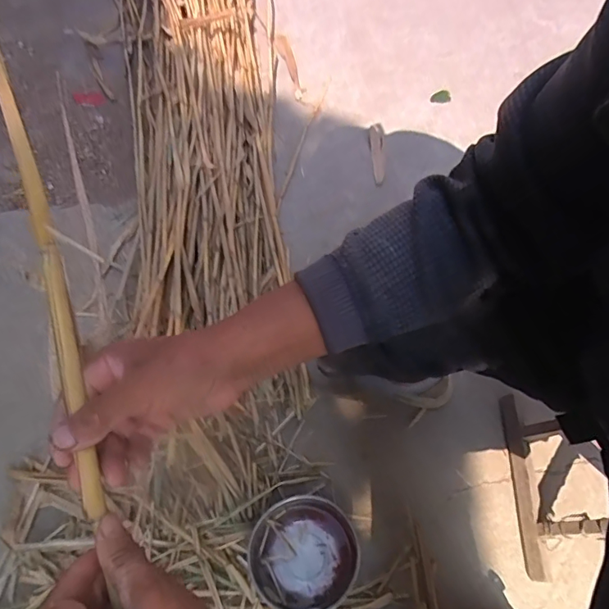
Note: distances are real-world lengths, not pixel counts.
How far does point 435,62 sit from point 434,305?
4.110ft

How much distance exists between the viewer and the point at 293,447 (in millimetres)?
820

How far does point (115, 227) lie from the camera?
106.8 centimetres

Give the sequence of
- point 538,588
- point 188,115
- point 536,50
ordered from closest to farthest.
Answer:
point 538,588
point 188,115
point 536,50

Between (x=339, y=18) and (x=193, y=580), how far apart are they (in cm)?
155.1

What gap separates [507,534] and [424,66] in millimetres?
1216

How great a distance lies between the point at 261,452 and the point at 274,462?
0.027m

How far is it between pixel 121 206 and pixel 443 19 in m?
1.117

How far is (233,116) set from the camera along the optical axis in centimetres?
114.5

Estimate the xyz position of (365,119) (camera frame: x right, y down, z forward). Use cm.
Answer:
(15.8, -47.3, 126.4)

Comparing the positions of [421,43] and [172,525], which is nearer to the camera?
[172,525]

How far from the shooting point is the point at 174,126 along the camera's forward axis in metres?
1.067

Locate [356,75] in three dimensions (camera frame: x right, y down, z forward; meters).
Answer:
(0.144, -0.621, 1.352)

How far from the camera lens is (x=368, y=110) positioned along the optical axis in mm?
1284

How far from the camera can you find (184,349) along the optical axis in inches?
12.65

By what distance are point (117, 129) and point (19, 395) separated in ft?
2.504

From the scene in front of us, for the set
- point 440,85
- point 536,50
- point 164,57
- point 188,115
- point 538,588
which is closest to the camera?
point 538,588

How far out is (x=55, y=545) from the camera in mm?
680

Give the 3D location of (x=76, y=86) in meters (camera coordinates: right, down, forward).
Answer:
(-0.646, -0.614, 1.426)

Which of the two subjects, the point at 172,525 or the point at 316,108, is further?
the point at 316,108

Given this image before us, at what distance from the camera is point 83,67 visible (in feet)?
4.718

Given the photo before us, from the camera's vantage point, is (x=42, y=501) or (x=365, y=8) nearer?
(x=42, y=501)

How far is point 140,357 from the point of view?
0.324 meters
